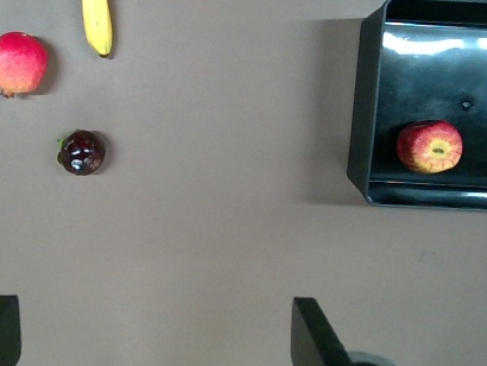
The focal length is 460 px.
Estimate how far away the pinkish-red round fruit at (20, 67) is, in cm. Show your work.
Physical size ≈ 7.6 cm
Endpoints: (2, 36), (33, 89)
Apparent size = √((33 − 2)² + (89 − 36)²) = 61 px
Depth = focal length × physical size / apparent size = 460 × 7.6 / 61 = 57.3 cm
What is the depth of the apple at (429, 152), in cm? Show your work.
Physical size ≈ 6.5 cm
Endpoints: (429, 120), (429, 172)
Apparent size = 172 − 120 = 52 px
Depth = focal length × physical size / apparent size = 460 × 6.5 / 52 = 57.5 cm
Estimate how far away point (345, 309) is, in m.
0.668
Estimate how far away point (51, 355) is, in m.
0.700
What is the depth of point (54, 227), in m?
0.670
